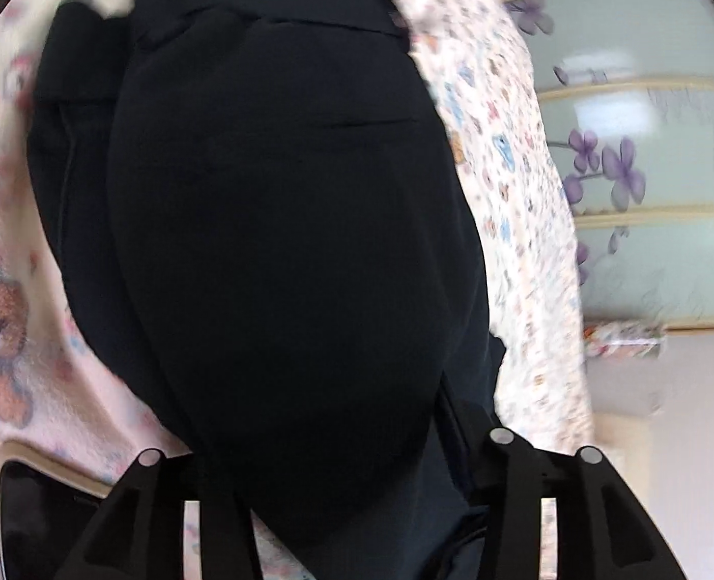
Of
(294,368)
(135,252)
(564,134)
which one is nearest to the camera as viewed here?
(135,252)

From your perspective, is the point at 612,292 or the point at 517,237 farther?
the point at 612,292

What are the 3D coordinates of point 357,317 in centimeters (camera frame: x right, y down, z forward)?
(0.0, 1.0, 11.3)

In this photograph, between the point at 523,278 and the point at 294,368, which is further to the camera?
the point at 523,278

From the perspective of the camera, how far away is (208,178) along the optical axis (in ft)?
0.263

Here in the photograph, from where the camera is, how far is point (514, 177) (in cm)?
39.2

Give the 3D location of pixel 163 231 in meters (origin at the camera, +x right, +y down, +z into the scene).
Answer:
(-0.055, -0.017, 0.075)

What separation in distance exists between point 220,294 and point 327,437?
0.189 ft

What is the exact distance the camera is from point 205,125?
7.8cm

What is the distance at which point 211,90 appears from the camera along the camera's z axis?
7.7 centimetres

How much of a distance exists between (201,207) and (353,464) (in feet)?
0.320

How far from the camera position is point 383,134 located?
0.418 ft

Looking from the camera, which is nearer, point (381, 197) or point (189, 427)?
point (189, 427)

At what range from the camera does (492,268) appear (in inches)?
11.82

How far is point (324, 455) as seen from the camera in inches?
3.74

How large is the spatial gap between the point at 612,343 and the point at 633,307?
14.79 inches

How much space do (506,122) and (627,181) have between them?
5.772 feet

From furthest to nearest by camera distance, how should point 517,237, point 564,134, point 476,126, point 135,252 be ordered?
point 564,134, point 517,237, point 476,126, point 135,252

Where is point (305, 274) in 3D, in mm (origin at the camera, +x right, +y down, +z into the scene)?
(-17, -5, 102)

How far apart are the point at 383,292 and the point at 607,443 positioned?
1741 millimetres

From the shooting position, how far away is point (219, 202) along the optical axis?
8.2cm

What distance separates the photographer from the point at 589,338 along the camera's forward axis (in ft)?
5.562

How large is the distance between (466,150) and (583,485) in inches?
11.44
